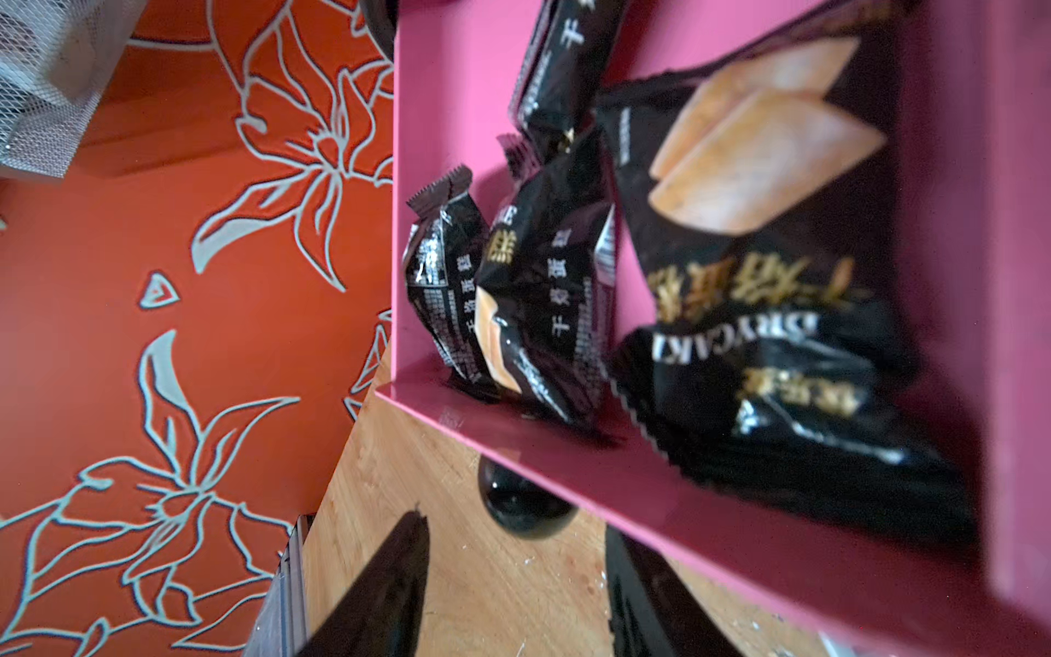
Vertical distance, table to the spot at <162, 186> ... 11.3 in
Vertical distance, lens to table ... 6.9 in
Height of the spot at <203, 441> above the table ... 5.9 in
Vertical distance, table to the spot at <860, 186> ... 4.7 in
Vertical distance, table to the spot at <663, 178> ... 5.1 in
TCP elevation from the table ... 4.1 in
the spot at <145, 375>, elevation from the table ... 9.1 in
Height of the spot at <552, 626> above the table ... 0.0 in
